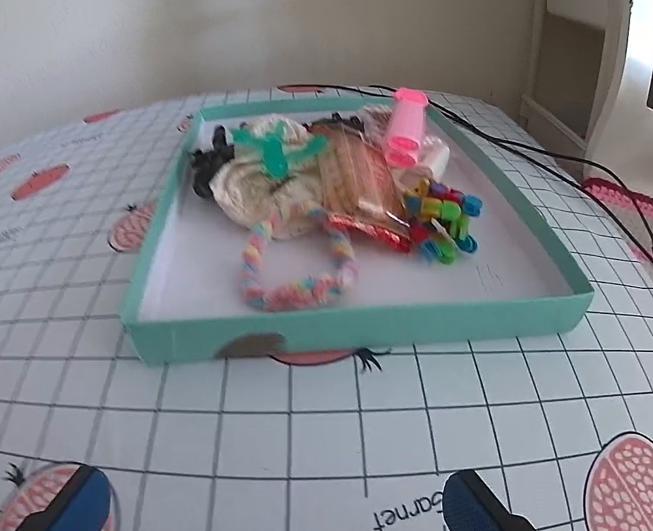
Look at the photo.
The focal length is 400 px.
I'm wondering how far the snack packet at (x=361, y=179) is from the gridded pomegranate tablecloth at (x=266, y=447). Use a full sentence.
Answer:
The distance of the gridded pomegranate tablecloth at (x=266, y=447) from the snack packet at (x=361, y=179) is about 15.1 cm.
the depth at the teal tray at (x=357, y=329)? Tell me briefly.
Answer:
The depth of the teal tray at (x=357, y=329) is 16.8 cm.
Which object, the gridded pomegranate tablecloth at (x=266, y=447) or the snack packet at (x=361, y=179), has more distance to the camera? Use a full sentence.
Answer:
Of the pair the gridded pomegranate tablecloth at (x=266, y=447) and the snack packet at (x=361, y=179), the one farther out is the snack packet.
How much greater is the camera distance to the green clip at (x=272, y=153) than to the spot at (x=559, y=437)? Use a full sentence.
Answer:
The green clip at (x=272, y=153) is more remote from the camera than the spot at (x=559, y=437) by 10.6 cm.
